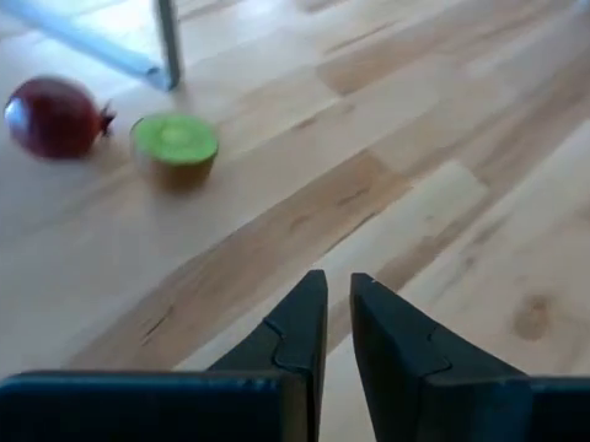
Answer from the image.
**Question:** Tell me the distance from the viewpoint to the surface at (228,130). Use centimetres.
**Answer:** 27.3

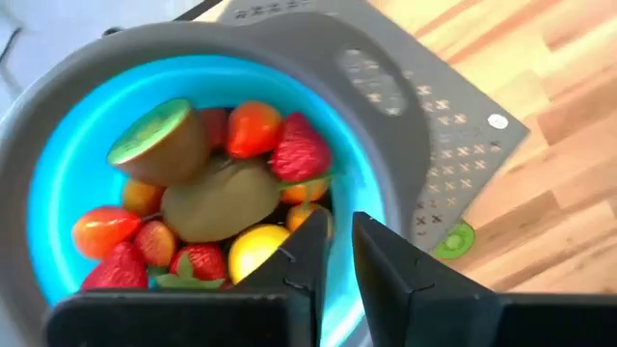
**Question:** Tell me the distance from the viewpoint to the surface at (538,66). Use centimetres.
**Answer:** 33.1

